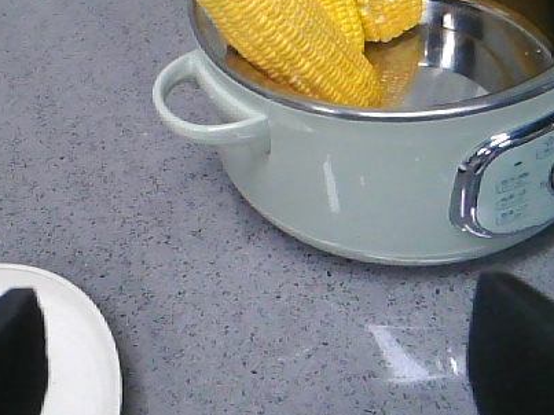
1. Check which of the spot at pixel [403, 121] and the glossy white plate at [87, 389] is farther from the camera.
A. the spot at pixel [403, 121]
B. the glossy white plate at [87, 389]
B.
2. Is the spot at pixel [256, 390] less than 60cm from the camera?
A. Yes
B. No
A.
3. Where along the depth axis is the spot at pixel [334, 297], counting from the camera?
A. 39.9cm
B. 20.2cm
A.
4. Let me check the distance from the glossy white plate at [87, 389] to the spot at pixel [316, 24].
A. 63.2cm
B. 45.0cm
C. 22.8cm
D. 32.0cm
C.
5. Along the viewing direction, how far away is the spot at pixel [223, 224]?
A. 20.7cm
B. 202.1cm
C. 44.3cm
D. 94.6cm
C.
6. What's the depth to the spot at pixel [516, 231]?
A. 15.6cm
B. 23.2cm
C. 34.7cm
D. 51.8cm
C.
